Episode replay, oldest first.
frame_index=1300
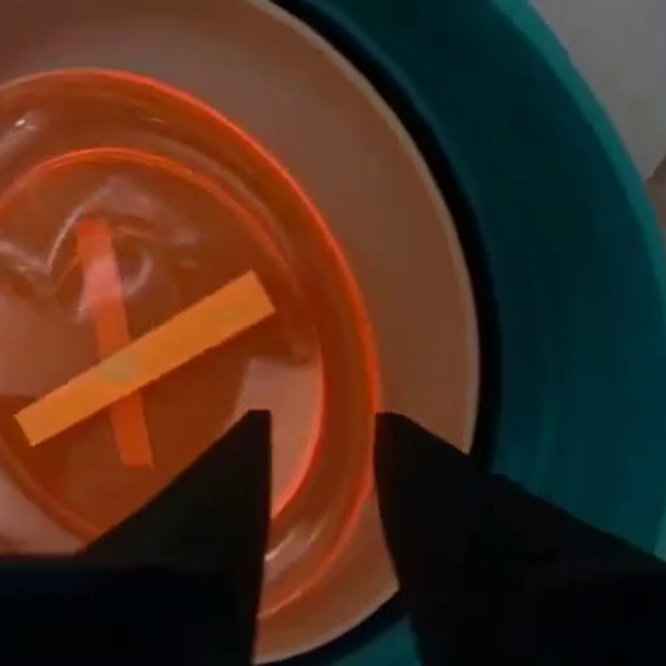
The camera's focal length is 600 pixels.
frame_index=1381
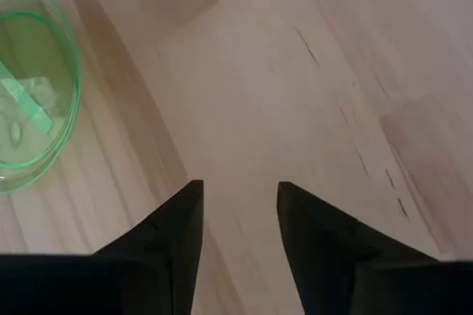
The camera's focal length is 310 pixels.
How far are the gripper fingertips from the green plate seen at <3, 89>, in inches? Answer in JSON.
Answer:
{"answer_in": 9.2}
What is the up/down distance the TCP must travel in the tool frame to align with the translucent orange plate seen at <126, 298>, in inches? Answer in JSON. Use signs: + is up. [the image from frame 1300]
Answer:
{"up_in": 0.5}
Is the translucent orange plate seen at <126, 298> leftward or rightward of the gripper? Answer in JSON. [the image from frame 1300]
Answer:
{"answer": "left"}
